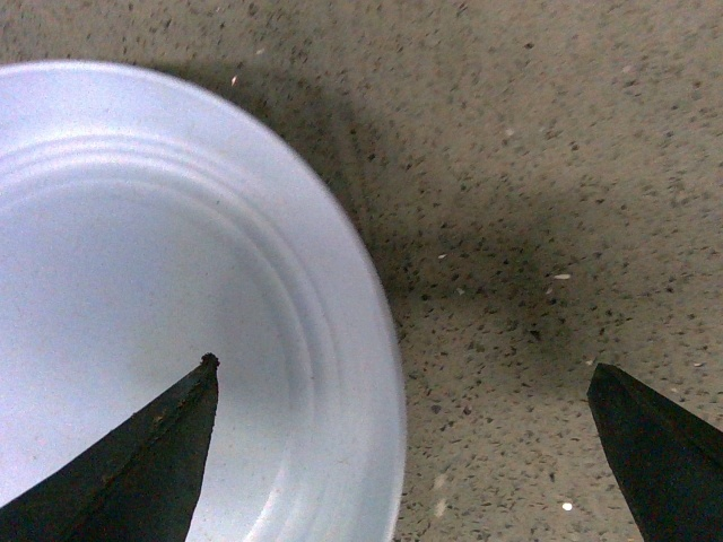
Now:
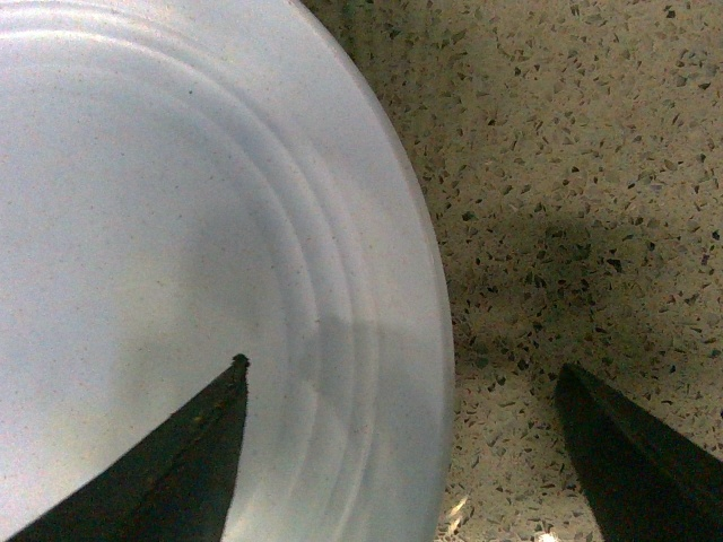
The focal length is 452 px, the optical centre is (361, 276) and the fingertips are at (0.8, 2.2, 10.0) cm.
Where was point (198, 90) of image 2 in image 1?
[223, 201]
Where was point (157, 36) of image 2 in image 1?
[194, 161]
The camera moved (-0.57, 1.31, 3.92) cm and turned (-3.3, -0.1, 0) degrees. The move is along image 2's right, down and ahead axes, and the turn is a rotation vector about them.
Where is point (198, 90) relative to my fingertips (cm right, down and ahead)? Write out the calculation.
Match in image 1: (223, 201)
Lens distortion: small
Corrected for the turn = (223, 201) rotated by (3.3, 0.1, 0) degrees = (222, 174)
Parallax in y = 174 − 90 = 84 px
Pixels from centre = 174 − 276 = -102 px
Depth = (focal length × move down − pixels from centre × move ahead) ÷ parallax = (452 × 1.31 − (-102) × 3.92) ÷ 84 = (592.12 − (-399.84)) ÷ 84 = 991.96 ÷ 84 = 11.8 cm
Right of the camera = (x − centre x) × depth ÷ focal length = (198 − 361) × 11.8 ÷ 452 = -4.3 cm
Down from the camera = (y − centre y) × depth ÷ focal length = (90 − 276) × 11.8 ÷ 452 = -4.9 cm
Offset = (right, down, depth) − fingertips = (-4.3, -4.9, 11.8) − (0.8, 2.2, 10.0) = (-5.1, -7.1, 1.8) cm
Between the fingers? no
